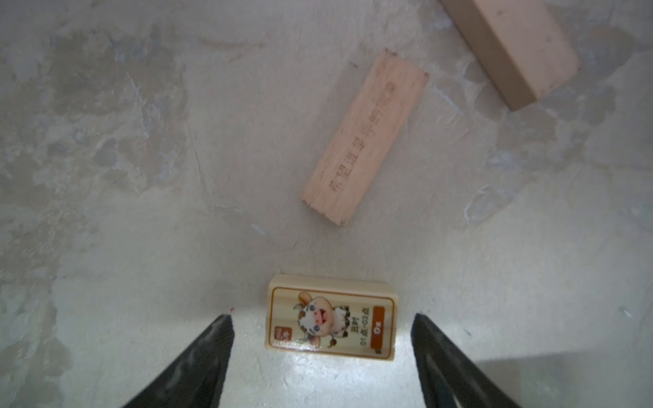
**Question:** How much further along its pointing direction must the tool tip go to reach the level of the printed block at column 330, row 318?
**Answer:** roughly 0.9 cm

